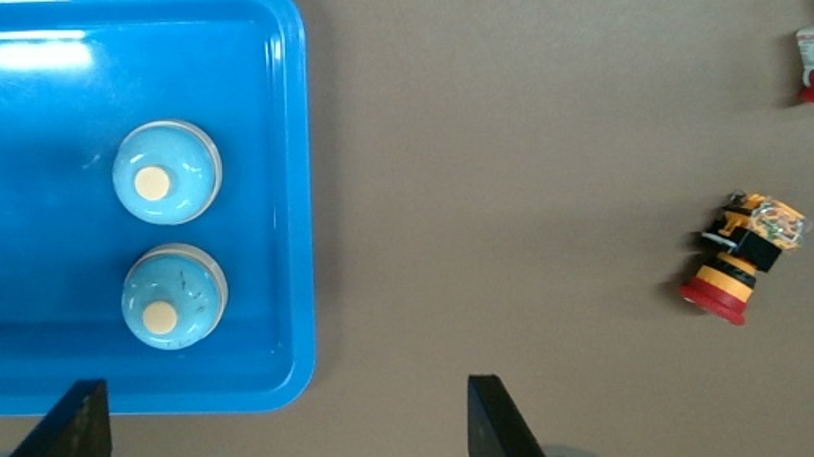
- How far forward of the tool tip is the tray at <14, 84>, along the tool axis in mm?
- roughly 224mm
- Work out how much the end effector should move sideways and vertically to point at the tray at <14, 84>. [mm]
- 181mm left, 85mm up
